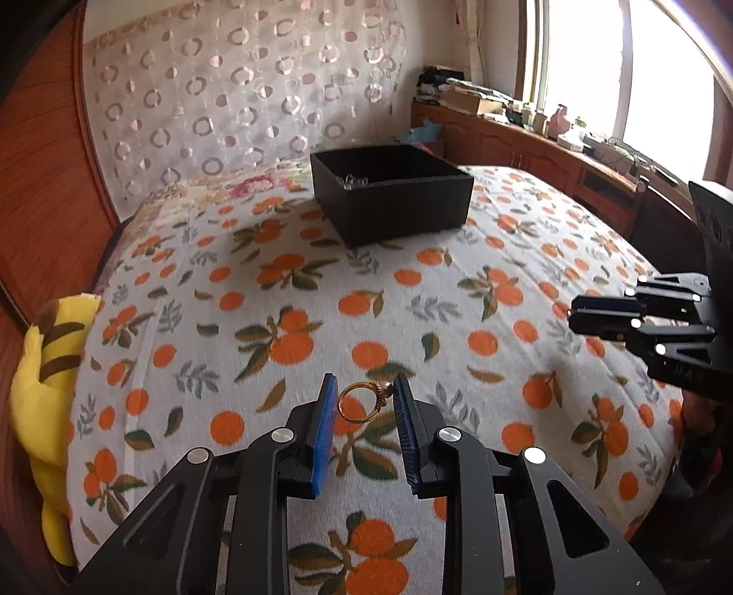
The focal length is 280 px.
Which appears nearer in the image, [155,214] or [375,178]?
[375,178]

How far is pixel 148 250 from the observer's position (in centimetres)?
25.8

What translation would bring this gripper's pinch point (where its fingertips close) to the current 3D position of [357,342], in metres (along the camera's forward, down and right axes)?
(0.042, -0.016, -0.005)

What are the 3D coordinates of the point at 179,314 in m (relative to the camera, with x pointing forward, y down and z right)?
(0.188, 0.002, -0.148)

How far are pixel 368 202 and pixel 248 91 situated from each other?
1.970 meters

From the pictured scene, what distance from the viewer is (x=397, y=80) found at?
1.637 m

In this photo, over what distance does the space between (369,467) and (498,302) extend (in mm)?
148

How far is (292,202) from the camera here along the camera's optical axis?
0.310 meters

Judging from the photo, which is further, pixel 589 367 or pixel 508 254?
pixel 508 254

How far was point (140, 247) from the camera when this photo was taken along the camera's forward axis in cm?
26.6

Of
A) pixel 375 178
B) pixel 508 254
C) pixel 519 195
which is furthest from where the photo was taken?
pixel 519 195

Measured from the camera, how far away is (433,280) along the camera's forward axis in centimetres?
21.2

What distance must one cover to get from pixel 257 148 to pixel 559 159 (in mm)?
1909

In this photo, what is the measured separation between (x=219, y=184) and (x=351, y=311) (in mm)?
1239

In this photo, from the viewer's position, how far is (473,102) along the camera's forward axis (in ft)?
4.345

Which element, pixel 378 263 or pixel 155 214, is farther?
pixel 155 214

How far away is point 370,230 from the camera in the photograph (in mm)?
232

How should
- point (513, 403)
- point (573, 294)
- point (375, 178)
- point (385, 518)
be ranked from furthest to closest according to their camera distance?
point (375, 178), point (573, 294), point (513, 403), point (385, 518)

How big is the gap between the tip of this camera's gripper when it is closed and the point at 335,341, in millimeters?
49

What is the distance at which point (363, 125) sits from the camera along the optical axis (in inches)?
71.94

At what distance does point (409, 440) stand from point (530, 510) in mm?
43

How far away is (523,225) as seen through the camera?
0.281m

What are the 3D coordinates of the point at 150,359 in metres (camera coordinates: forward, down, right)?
(0.158, 0.034, -0.156)

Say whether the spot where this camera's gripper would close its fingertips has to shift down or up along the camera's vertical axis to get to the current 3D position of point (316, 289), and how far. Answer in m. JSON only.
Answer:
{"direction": "up", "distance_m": 0.051}

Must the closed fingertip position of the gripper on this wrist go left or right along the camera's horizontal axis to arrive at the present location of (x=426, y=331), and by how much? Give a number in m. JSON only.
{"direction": "right", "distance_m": 0.039}

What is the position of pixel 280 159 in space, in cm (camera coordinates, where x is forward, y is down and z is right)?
(181.8, -113.5, -63.7)

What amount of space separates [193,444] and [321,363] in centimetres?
9.1
